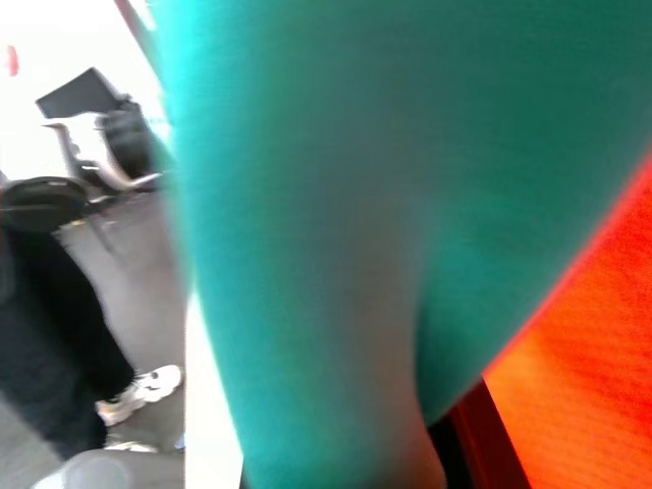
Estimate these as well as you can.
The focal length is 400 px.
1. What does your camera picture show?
It shows a blurry teal surface very close to the camera, with an orange-red area on the right and a person's dark-clothed legs and white shoes on the left.
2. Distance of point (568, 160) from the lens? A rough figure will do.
6 centimeters
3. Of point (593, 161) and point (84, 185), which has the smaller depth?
point (593, 161)
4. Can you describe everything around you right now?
A large, blurry teal surface, which looks like fabric, fills most of my view, with a bright orange-red textured area to the right. On the left, someone in dark trousers and white shoes is on a grey floor. Behind them are some dark and light furnishings, including what looks like a chair, in a brightly lit room.
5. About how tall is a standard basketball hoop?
About 3 metres (10 feet).
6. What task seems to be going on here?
It's not clear, but it may involve handling teal fabric.
